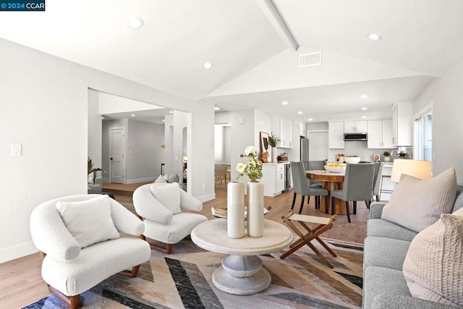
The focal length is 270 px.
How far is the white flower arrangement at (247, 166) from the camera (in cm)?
235.0
